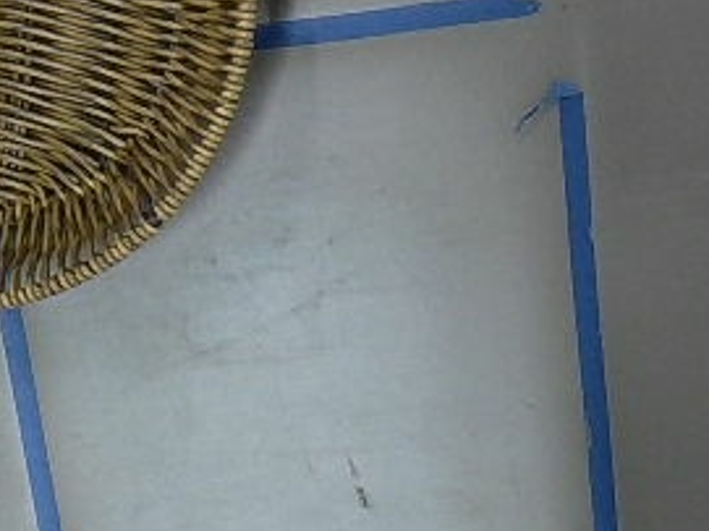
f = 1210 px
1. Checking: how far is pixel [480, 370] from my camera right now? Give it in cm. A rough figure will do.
49 cm
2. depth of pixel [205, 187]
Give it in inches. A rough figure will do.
19 in
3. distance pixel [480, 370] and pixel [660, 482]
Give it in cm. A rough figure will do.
9 cm
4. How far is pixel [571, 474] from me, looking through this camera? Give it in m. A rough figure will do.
0.50 m
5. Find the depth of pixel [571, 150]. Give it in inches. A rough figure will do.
19 in
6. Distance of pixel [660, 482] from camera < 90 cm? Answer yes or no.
yes
